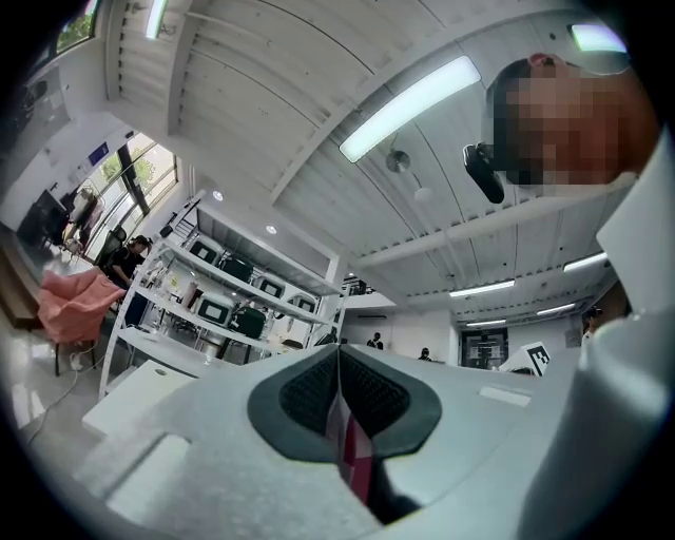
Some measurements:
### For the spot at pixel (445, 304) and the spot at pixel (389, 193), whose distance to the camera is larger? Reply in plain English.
It would be the spot at pixel (445, 304).

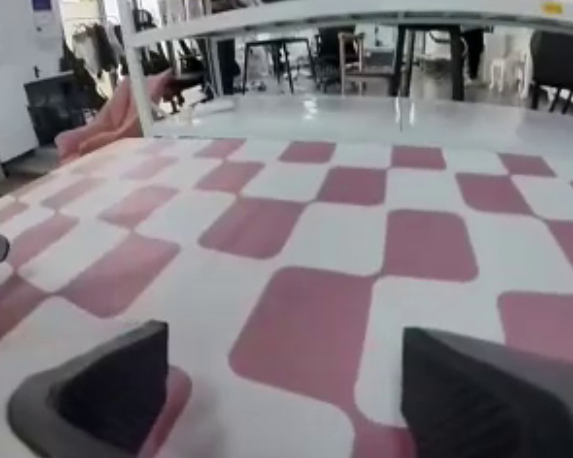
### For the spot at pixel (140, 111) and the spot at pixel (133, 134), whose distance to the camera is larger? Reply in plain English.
It would be the spot at pixel (133, 134).

